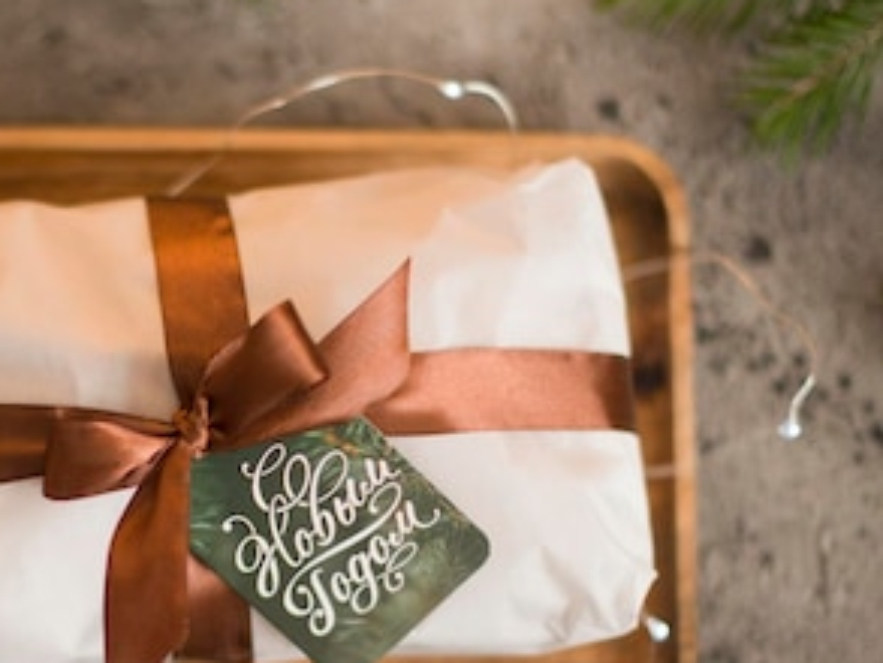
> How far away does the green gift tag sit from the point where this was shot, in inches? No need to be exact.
about 26 inches
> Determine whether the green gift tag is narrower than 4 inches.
yes
